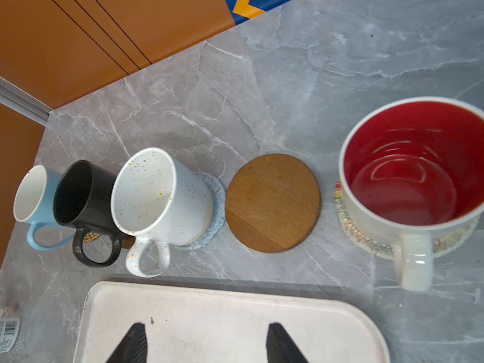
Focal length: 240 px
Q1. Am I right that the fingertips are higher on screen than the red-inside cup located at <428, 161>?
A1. no

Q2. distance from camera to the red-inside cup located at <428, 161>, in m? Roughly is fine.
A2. about 0.20 m

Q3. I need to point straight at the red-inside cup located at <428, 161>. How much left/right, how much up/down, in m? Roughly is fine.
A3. right: 0.19 m, up: 0.02 m

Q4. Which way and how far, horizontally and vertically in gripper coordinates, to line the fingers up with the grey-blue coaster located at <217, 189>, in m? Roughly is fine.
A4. right: 0.01 m, down: 0.05 m

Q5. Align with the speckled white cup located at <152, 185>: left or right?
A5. left

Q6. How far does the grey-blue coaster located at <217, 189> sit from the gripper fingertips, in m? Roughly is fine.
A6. about 0.23 m

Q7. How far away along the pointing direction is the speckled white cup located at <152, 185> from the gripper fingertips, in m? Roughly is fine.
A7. about 0.22 m

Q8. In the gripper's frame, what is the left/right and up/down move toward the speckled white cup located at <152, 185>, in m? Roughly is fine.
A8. left: 0.07 m, down: 0.04 m

